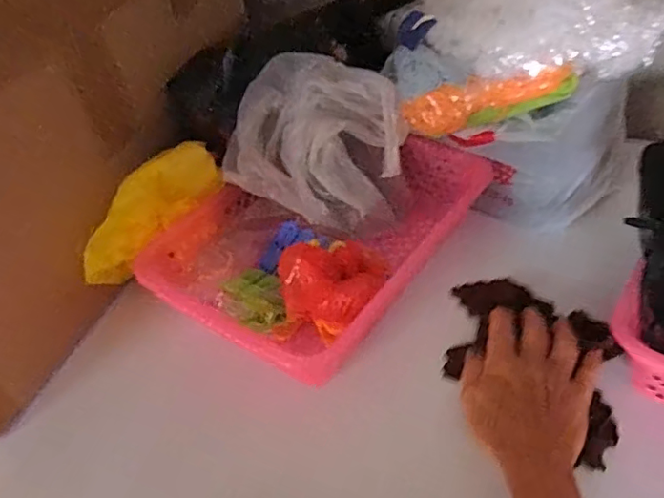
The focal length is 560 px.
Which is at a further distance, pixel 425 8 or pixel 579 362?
pixel 425 8

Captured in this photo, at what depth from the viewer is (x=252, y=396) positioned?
55.4 cm

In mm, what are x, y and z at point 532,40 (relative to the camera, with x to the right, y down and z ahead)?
(163, -169, 450)

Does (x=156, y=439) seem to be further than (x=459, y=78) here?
Yes

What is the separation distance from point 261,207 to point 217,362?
0.158m

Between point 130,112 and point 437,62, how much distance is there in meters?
0.313

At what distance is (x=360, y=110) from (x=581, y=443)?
13.28 inches

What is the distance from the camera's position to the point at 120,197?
20.24 inches

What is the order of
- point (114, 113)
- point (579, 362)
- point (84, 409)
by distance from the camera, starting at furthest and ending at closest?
point (114, 113) > point (84, 409) > point (579, 362)

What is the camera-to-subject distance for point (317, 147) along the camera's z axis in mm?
535

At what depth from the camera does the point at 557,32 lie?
1.457 feet

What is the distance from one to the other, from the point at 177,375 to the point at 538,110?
1.350 feet

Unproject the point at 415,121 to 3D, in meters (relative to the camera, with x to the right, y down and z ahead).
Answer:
(0.072, -0.109, 0.478)

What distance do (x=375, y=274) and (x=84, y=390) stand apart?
10.85 inches

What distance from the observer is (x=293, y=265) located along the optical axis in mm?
424

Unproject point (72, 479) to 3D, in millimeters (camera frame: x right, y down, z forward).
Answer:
(-224, 199, 494)

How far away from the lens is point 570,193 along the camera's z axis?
558mm

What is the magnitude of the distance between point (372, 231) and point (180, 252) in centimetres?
18.3

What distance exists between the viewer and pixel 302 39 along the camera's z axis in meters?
0.670

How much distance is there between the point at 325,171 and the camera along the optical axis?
1.758 feet

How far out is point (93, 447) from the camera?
50.3 centimetres

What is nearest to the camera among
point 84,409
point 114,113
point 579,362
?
point 579,362

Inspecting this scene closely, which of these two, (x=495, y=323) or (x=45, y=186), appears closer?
(x=495, y=323)
